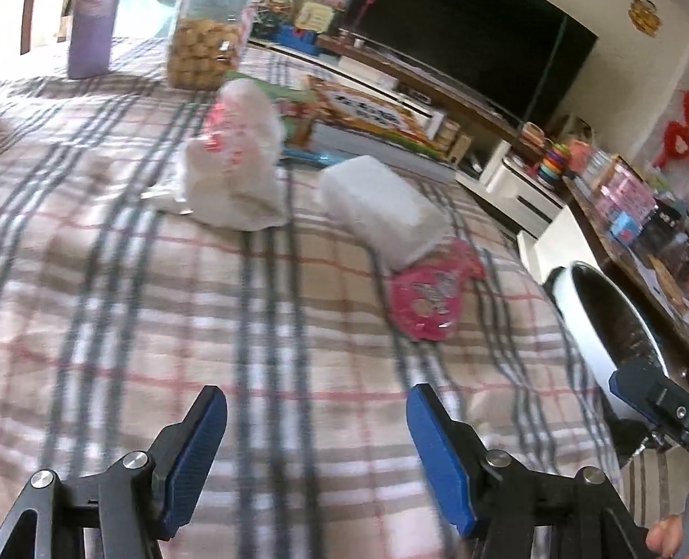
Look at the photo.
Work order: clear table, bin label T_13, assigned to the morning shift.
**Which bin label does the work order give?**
T_13

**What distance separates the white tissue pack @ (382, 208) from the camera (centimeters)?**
20.7

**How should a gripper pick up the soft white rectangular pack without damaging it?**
Close the jaws gently on its sides and lift it slowly so it isn't crushed.

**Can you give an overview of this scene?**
A gripper reaches over a table covered with a plaid cloth, where a white plastic bag, a white pack and a pink item are lying. Farther back are a clear jar of snacks and some packages. A large dark screen and a cluttered surface stand beyond the table.

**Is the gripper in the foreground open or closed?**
Open

